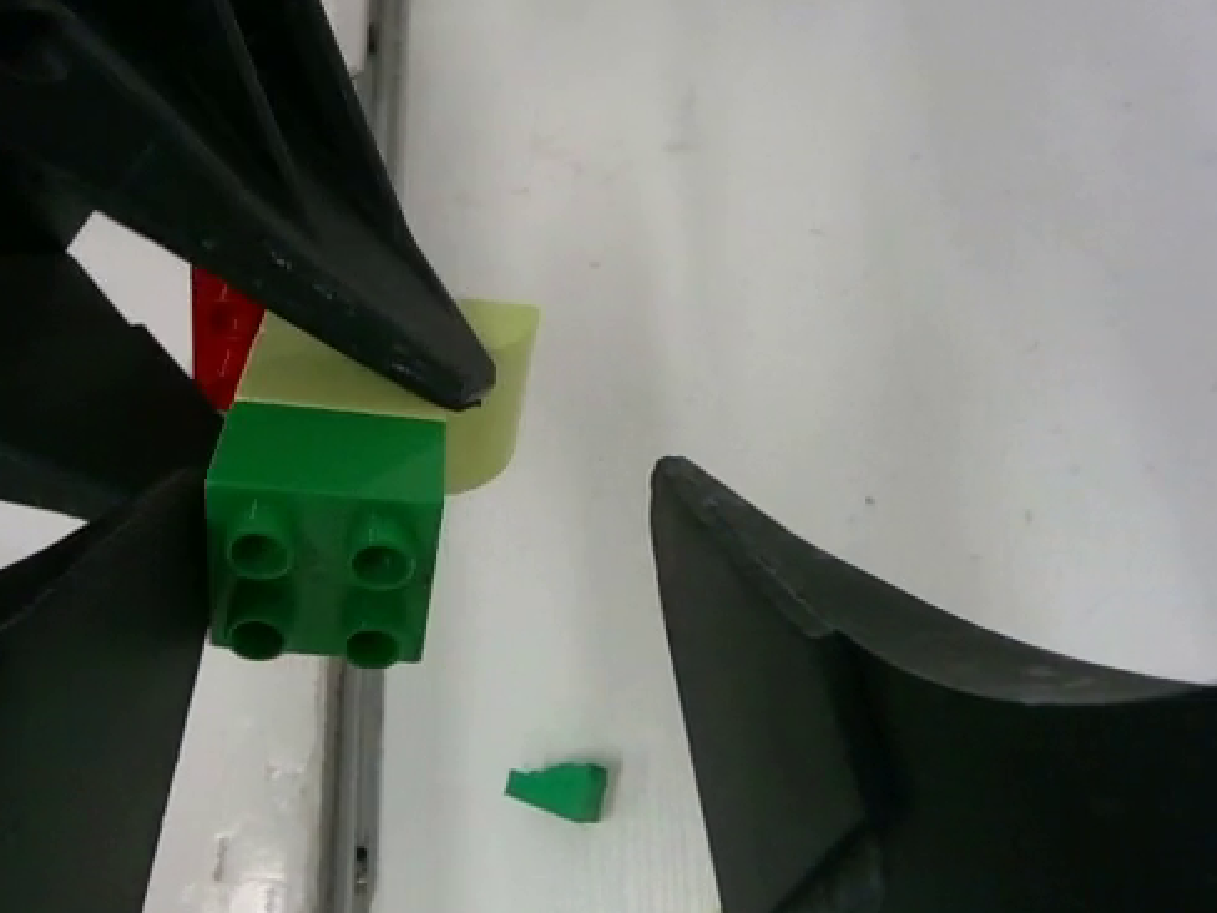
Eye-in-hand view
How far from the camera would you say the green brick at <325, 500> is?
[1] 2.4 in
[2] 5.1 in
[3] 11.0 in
[2]
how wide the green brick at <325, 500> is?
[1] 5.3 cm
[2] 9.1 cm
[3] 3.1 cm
[3]
